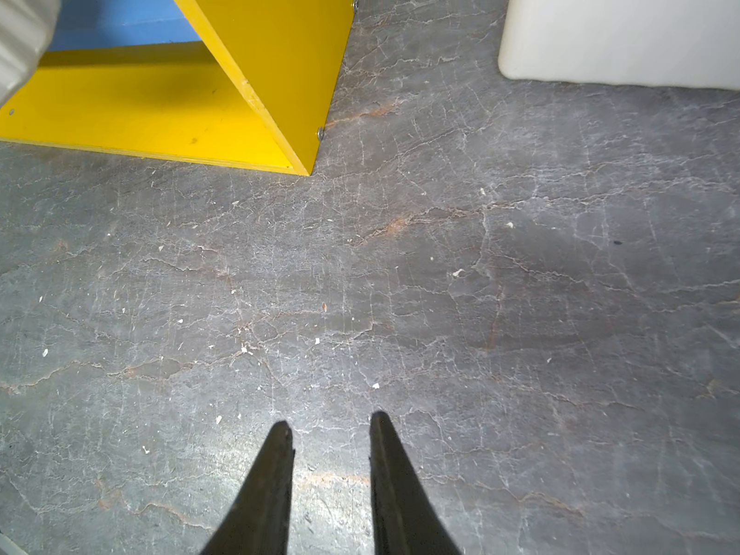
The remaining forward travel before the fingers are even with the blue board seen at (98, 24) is 158 millimetres.
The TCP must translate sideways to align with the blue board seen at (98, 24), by 134 millimetres to the left.
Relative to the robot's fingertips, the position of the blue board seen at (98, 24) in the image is higher.
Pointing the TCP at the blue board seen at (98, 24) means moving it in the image up.
